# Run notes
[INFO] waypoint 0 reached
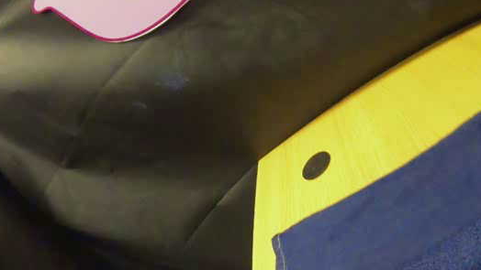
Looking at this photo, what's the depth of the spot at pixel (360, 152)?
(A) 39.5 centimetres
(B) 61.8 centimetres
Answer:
A
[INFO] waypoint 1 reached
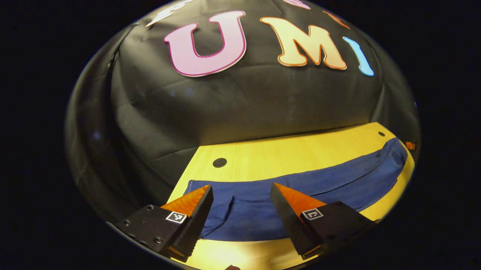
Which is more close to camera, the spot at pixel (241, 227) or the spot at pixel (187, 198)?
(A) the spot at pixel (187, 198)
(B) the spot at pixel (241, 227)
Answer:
A
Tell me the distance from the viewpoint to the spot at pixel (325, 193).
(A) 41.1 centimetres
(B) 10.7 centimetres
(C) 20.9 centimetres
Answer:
C
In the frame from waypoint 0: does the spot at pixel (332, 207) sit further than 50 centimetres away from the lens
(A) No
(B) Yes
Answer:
A
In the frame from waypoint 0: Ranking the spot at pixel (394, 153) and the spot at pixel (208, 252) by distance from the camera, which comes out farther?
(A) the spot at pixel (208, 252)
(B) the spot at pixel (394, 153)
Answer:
A
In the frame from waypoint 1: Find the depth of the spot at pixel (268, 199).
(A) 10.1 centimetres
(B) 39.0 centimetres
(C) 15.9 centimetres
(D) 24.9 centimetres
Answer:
D
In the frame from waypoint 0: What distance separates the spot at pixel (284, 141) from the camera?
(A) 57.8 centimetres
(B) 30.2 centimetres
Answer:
A
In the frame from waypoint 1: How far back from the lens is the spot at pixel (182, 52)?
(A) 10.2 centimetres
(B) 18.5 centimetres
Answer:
B
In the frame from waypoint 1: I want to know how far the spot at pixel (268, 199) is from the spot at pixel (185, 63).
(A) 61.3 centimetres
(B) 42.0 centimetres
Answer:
B
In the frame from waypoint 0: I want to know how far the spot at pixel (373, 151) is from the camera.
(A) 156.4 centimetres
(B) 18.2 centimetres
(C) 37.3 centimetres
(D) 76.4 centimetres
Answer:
C
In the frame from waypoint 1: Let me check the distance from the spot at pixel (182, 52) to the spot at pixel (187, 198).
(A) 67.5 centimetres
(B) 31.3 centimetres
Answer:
B
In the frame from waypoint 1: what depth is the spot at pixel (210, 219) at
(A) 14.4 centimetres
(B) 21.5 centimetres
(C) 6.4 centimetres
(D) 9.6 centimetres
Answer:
B
